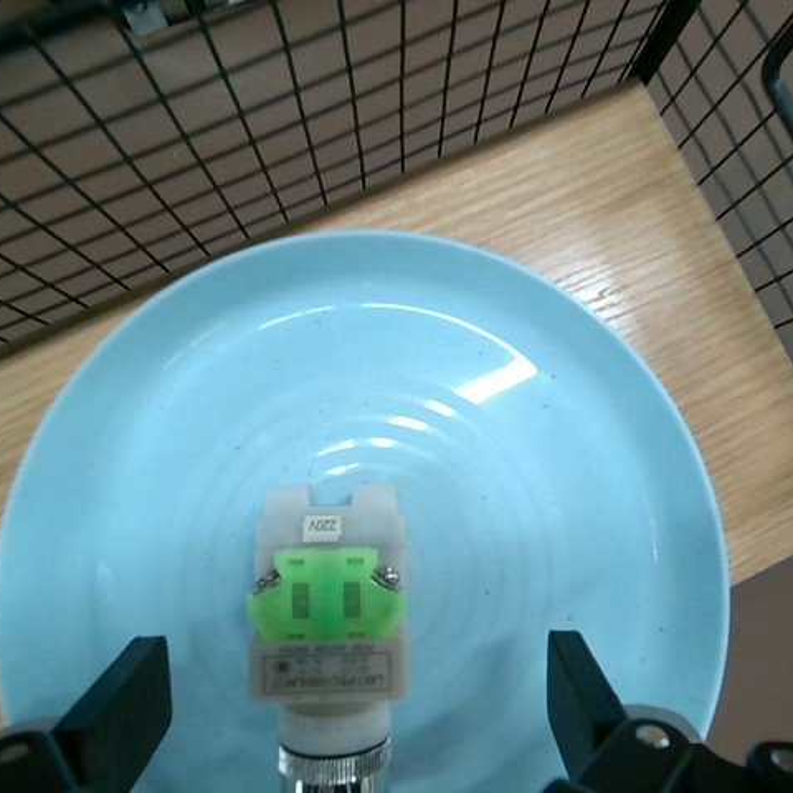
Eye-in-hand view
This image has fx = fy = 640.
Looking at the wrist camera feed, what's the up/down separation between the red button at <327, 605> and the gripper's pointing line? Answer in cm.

1.7cm up.

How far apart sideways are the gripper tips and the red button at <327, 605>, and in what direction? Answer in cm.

0.7cm left.

